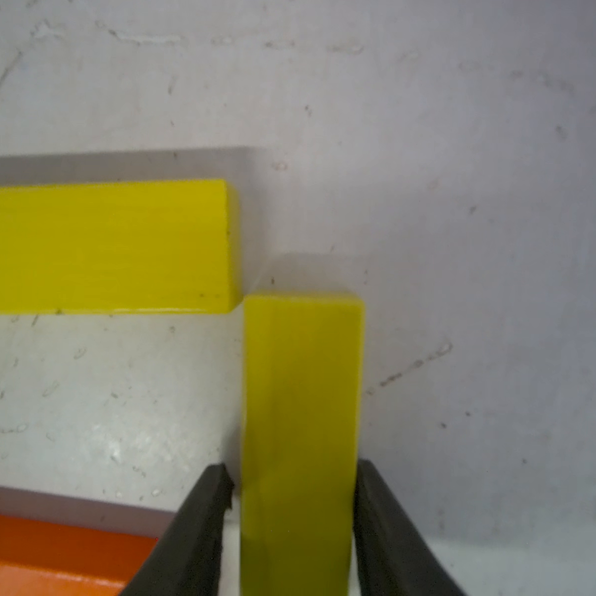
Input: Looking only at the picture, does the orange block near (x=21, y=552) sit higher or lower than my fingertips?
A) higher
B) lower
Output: B) lower
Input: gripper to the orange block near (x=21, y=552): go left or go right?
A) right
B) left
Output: B) left
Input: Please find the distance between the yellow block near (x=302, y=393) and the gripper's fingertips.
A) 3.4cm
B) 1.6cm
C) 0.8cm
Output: A) 3.4cm
